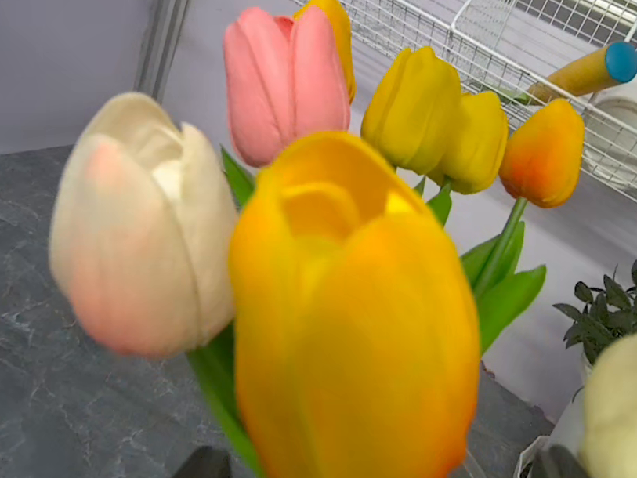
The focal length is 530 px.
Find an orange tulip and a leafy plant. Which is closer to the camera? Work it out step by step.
Orange tulip: at (541, 159), depth: about 21.1 cm
Leafy plant: at (615, 313), depth: about 40.7 cm
Depths: 21.1 < 40.7
Answer: orange tulip
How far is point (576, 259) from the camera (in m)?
0.54
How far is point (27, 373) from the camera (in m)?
0.37
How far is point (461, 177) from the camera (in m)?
0.18
